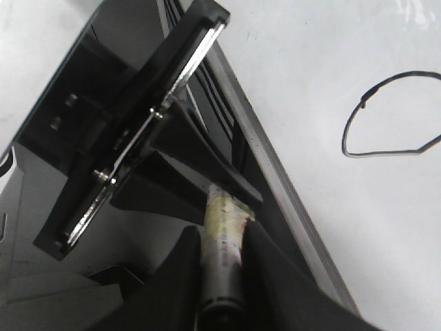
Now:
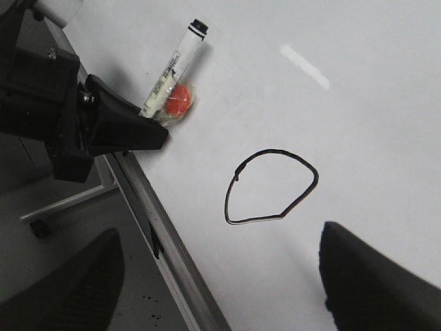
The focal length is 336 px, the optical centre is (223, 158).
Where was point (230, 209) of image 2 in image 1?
[349, 140]
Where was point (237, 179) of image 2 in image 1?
[363, 106]
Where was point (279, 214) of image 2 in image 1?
[416, 150]
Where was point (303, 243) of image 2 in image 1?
out of view
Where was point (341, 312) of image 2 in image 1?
on the gripper
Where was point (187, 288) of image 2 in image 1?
[288, 216]
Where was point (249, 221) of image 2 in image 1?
[372, 155]
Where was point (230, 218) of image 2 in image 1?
[348, 150]
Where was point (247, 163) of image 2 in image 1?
[380, 87]
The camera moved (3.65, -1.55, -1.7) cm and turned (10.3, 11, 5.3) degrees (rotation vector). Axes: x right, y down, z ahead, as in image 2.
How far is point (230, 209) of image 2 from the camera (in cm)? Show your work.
Same point in image 1: (349, 140)
Lens distortion: small
Without the rotation = (349, 140) rotated by (-10.3, -11, -5.3) degrees = (280, 192)
Disparity in x = 280 - 230 = 50 px
Pixels from centre = 280 - 223 = 57 px
Depth = (focal length × move right - pixels from centre × move ahead) / disparity = (336 × 3.65 - 57 × (-1.7)) / 50 = (1226.4 - (-96.9)) / 50 = 1323.3 / 50 = 26.5 cm
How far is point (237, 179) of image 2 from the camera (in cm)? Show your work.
Same point in image 1: (363, 106)
Lens distortion: small
Without the rotation = (363, 106) rotated by (-10.3, -11, -5.3) degrees = (288, 159)
Disparity in x = 288 - 237 = 51 px
Pixels from centre = 288 - 223 = 65 px
Depth = (focal length × move right - pixels from centre × move ahead) / disparity = (336 × 3.65 - 65 × (-1.7)) / 51 = (1226.4 - (-110.5)) / 51 = 1336.9 / 51 = 26.2 cm
